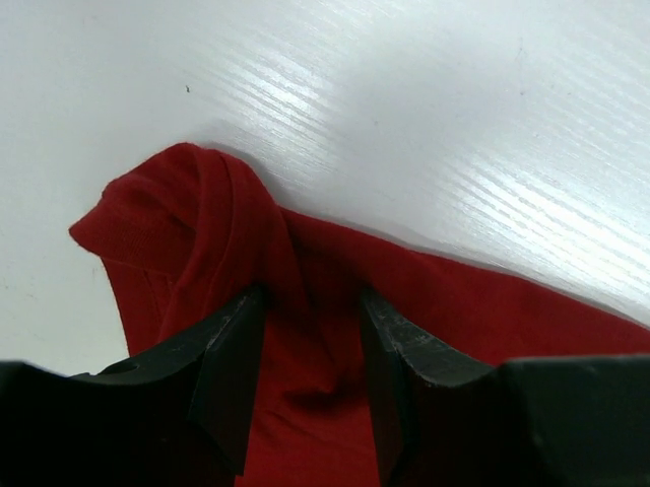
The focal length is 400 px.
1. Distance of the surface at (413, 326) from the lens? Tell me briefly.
About 10.0 cm from the camera.
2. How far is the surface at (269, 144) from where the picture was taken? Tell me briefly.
Its depth is about 14.0 cm.
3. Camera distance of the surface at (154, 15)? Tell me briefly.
The depth is 13.1 cm.
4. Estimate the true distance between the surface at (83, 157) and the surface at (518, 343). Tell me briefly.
That's roughly 17.6 cm.
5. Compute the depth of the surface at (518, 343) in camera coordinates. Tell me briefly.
Maybe 14.6 cm.
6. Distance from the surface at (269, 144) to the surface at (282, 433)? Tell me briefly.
Best guess: 11.7 cm.
